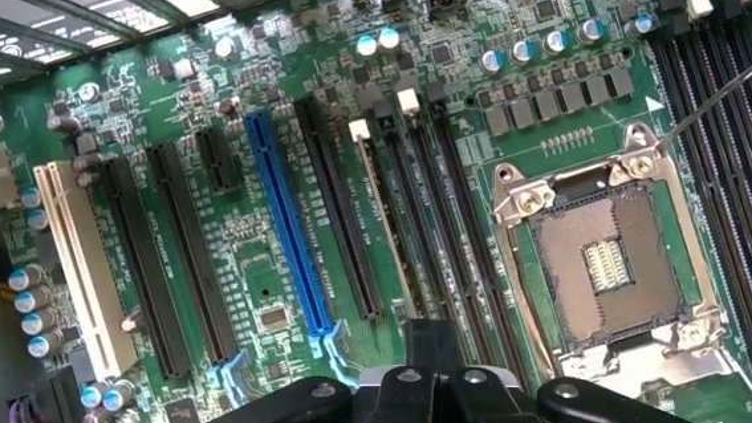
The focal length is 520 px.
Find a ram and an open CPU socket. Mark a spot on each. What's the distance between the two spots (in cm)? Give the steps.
Ram: pixel (382, 215), depth ≈ 20.7 cm
Open CPU socket: pixel (612, 263), depth ≈ 21.0 cm
Difference across the image ≈ 9.5 cm
Depth difference = 21.0 - 20.7 = 0.3 cm
Straight-line distance = √(difference across the image² + depth difference²) = √(9.5² + 0.3²) = 9.5 cm
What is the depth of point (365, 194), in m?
0.211
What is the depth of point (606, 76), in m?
0.207
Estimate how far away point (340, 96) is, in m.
0.212
